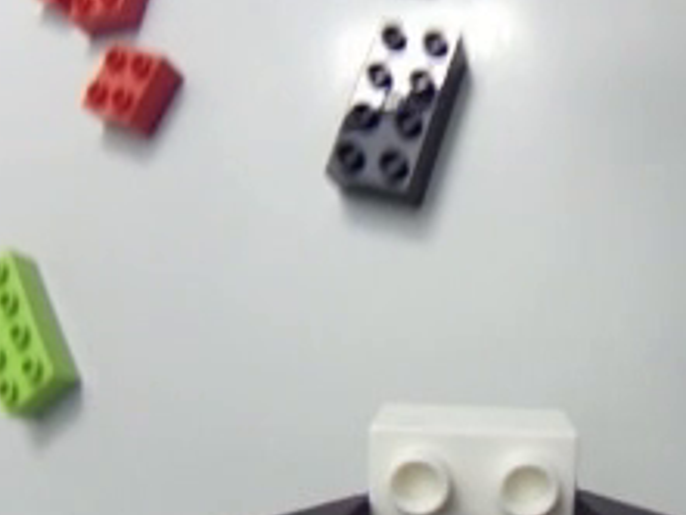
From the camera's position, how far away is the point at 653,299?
214mm

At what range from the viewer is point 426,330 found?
0.23 metres

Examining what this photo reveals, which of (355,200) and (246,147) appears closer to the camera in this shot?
(355,200)

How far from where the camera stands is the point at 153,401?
0.26 meters

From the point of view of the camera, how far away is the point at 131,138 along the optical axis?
0.30 m

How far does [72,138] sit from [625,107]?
0.779 feet

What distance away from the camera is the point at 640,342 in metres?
0.21

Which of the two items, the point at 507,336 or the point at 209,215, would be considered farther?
the point at 209,215

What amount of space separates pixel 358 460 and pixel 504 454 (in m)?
0.14

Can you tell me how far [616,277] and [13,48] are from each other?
1.057 ft

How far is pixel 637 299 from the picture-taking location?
21.6 centimetres

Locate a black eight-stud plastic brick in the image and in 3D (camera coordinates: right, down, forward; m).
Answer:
[395,113], at (0.017, -0.049, 0.238)

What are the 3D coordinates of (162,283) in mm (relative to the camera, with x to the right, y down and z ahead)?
(-71, 9, 271)

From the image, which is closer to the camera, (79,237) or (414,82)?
(414,82)

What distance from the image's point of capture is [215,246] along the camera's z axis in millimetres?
268

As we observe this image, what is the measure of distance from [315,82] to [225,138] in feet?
0.14

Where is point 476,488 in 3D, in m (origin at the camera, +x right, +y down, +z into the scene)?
(0.019, 0.034, 0.098)

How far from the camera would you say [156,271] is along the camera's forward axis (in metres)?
0.27
